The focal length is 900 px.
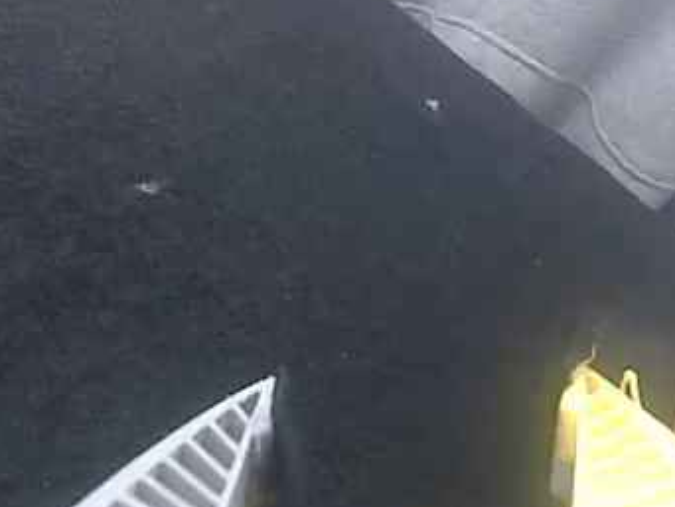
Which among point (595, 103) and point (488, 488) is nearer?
point (488, 488)

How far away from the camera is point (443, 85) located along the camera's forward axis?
41.7cm

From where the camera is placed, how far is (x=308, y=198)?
31.7 cm

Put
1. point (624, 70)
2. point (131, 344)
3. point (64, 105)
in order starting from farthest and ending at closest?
point (624, 70)
point (64, 105)
point (131, 344)

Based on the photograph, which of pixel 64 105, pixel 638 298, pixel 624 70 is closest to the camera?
pixel 64 105

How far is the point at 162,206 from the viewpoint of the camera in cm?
28.5

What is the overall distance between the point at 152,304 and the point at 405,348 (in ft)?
0.273

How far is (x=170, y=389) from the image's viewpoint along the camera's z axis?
0.241 metres

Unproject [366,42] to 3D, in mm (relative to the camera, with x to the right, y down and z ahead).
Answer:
(13, -97, 410)

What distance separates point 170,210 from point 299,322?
2.13 inches

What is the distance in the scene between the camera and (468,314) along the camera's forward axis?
0.316 meters

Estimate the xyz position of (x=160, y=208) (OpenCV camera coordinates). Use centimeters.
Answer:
(-5.5, -1.4, 28.4)

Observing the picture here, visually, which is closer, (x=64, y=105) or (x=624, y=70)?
(x=64, y=105)

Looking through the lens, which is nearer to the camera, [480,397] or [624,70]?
[480,397]

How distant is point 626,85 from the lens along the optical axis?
612 mm

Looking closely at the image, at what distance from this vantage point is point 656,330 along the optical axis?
36.4 centimetres

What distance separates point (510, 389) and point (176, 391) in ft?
0.385

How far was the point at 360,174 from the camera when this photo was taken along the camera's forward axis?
341 millimetres

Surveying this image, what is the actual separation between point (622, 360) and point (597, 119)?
0.330m

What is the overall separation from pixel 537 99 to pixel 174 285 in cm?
44.8

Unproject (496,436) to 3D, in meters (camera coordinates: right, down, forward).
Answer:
(0.050, 0.058, 0.283)

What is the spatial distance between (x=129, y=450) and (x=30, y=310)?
0.154 feet

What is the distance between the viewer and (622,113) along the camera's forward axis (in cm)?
61.9
